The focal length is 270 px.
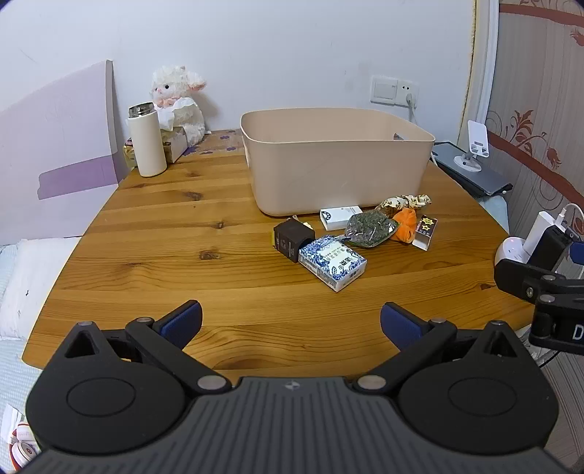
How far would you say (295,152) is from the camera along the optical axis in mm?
316

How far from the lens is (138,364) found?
2.39 inches

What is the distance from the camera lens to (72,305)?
9.72 inches

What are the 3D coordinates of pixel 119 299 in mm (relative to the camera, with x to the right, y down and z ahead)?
(-201, 70, 264)

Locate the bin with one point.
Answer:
(335, 160)

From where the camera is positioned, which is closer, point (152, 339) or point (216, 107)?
point (152, 339)

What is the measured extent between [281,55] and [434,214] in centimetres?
58.3

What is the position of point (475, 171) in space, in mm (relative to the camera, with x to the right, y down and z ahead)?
(546, -201, 668)

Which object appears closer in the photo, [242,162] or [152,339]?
[152,339]

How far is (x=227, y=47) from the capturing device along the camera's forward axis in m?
0.596

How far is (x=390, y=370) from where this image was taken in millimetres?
65

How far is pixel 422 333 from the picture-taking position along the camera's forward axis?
95 millimetres

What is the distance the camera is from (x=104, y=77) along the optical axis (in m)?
0.523

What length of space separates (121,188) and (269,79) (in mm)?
492

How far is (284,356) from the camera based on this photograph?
22.5 centimetres

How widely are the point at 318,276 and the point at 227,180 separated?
28.1 centimetres

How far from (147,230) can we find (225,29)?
58.7cm

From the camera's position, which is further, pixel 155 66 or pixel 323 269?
pixel 155 66
